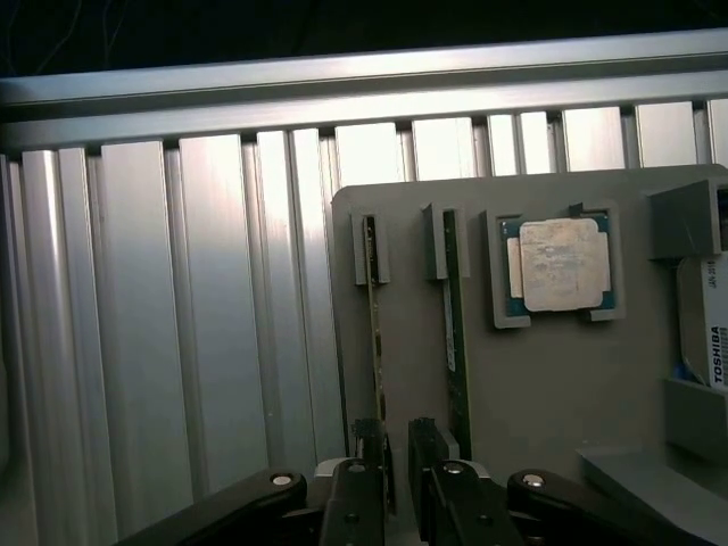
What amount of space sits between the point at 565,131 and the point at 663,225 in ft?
0.222

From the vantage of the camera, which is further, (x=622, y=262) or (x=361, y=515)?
(x=622, y=262)

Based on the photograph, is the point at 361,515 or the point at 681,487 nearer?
the point at 361,515

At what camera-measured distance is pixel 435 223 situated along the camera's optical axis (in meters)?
0.203

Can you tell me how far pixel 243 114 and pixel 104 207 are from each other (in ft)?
0.285

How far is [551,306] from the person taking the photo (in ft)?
0.694

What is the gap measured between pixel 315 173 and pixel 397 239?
0.055m

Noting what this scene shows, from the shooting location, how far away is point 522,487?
9.2 cm

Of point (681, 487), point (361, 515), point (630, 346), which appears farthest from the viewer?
point (630, 346)

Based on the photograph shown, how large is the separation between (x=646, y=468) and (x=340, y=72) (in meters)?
0.244

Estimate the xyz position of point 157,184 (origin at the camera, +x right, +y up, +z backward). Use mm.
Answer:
(-105, 48, -228)

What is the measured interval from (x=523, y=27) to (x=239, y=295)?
3.640 feet

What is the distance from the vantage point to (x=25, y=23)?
106.9 cm

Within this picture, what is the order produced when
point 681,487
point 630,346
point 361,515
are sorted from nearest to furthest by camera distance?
1. point 361,515
2. point 681,487
3. point 630,346

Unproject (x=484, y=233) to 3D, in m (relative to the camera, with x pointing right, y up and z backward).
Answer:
(0.059, 0.022, -0.218)

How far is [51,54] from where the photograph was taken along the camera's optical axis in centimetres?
106.0

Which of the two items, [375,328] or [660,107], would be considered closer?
[375,328]

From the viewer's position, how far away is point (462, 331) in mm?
197

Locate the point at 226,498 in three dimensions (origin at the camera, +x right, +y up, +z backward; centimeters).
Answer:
(-2.6, -4.3, -8.7)

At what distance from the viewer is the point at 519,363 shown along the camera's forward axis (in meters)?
0.224

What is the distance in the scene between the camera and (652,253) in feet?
0.743

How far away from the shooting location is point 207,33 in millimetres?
1032

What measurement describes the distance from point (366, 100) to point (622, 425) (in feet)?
0.697
